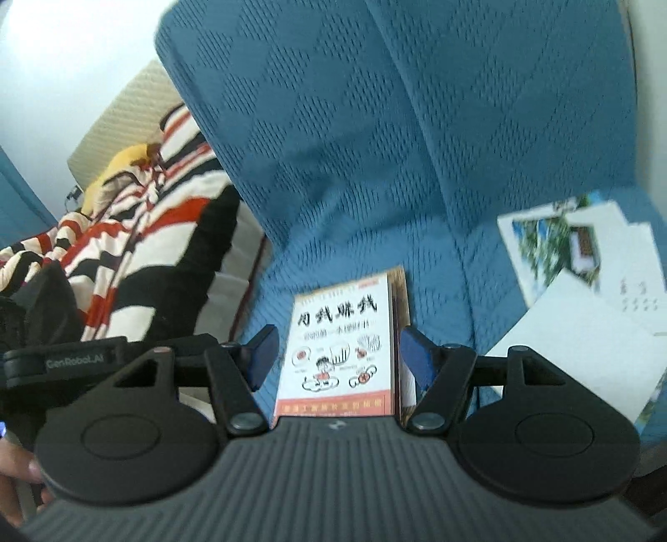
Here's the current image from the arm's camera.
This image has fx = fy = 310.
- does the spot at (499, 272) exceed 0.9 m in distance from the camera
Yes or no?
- no
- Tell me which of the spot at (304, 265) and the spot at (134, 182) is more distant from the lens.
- the spot at (134, 182)
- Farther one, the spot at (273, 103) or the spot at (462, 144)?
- the spot at (273, 103)
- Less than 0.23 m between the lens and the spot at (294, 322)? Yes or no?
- no
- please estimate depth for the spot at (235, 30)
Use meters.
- about 0.337 m
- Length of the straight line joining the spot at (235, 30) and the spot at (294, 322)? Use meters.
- about 0.433 m
